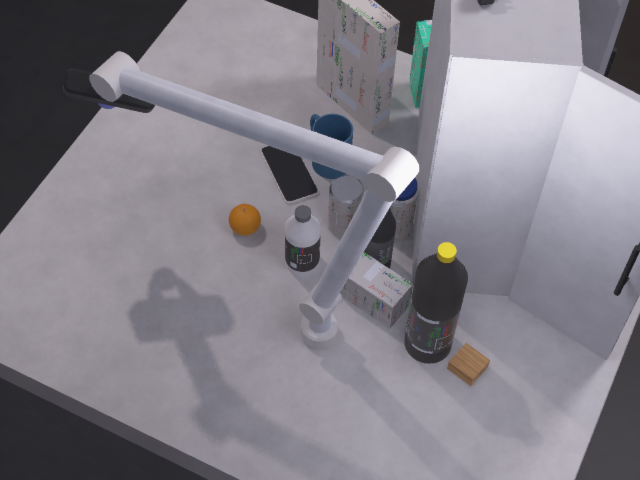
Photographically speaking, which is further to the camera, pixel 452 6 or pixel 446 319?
pixel 446 319

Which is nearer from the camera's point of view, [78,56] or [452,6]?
[452,6]

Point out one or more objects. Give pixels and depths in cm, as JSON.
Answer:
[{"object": "box", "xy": [357, 58], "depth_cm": 221.6}, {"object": "bottle", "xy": [435, 305], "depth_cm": 187.5}]

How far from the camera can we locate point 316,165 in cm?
226.4

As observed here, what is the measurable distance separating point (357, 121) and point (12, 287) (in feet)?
2.562

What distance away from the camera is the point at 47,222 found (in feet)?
7.231

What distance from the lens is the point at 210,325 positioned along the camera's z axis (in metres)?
2.082

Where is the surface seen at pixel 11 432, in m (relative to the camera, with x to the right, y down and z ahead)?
(-0.515, 0.321, 1.871)

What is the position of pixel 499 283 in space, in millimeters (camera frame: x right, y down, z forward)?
(336, 81, 2095)

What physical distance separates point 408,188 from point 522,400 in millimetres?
438

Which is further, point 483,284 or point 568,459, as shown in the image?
point 483,284

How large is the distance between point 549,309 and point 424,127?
41.2 cm

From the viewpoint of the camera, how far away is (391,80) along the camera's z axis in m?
2.245

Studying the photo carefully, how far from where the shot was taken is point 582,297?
77.46 inches

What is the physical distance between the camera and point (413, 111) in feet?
7.813

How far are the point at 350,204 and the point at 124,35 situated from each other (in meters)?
1.465

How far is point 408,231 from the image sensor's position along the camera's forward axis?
2.178 metres

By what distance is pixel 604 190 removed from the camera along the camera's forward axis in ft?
5.701
